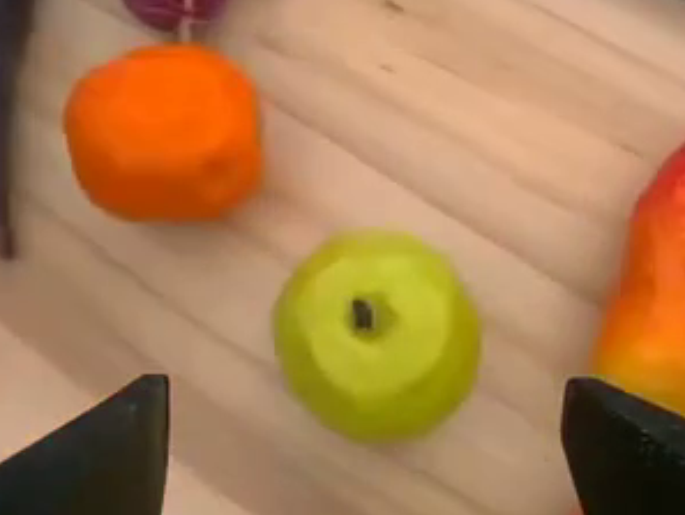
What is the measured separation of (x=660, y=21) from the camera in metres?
0.321

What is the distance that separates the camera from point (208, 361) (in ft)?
0.991

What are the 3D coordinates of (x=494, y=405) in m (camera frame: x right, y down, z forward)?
(0.058, 0.056, 0.287)

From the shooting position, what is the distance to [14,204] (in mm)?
328

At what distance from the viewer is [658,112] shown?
12.25 inches

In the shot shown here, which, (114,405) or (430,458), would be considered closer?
(114,405)

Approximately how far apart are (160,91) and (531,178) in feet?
0.494

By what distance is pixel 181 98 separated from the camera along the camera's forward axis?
10.37 inches

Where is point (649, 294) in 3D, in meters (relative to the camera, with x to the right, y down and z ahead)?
(0.100, 0.012, 0.250)

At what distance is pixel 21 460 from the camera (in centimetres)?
7.5

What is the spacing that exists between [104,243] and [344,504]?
0.488ft

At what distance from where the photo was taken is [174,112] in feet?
0.858

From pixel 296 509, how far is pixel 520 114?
183 millimetres

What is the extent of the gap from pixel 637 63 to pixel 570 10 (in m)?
0.036

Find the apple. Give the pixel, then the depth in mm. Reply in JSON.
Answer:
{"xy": [379, 329], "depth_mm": 237}

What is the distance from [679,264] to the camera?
0.247m

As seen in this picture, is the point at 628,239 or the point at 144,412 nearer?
the point at 144,412

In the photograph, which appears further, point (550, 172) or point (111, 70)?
point (550, 172)
